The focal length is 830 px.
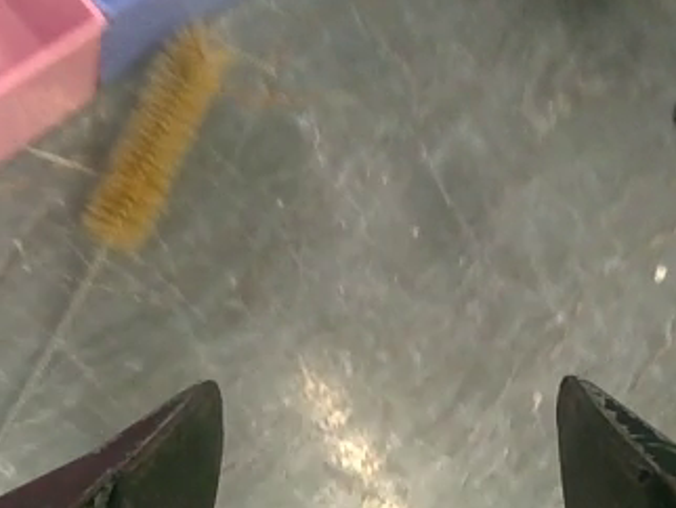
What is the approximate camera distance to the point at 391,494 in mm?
347

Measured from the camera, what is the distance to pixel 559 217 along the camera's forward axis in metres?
0.40

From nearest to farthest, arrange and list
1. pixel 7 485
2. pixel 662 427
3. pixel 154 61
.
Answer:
pixel 7 485
pixel 154 61
pixel 662 427

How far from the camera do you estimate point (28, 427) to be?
30.9 centimetres

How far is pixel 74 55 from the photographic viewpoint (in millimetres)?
278

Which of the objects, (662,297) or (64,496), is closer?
(64,496)

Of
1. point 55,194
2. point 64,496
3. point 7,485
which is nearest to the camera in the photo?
point 64,496

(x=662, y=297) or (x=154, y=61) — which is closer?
(x=154, y=61)

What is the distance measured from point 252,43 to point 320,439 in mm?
172

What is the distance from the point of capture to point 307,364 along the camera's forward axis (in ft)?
1.13

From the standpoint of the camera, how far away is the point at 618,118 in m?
0.42

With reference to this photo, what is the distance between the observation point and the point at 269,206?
1.157 ft

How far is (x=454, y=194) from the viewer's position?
0.38 m

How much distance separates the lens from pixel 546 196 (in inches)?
15.61

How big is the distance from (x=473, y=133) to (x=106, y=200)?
17.1 cm

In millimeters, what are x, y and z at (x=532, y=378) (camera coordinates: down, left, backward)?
(58, -91, -377)

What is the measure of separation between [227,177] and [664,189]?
226 mm

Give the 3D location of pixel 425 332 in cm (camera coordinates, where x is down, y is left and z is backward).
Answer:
(3.5, -3.9, -36.4)

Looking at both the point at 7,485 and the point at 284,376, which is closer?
the point at 7,485

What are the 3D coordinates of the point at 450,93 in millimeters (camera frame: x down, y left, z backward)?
(-75, -53, -390)

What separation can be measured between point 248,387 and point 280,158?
9.8cm

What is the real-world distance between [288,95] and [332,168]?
0.04 metres

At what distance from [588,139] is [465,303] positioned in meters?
0.11
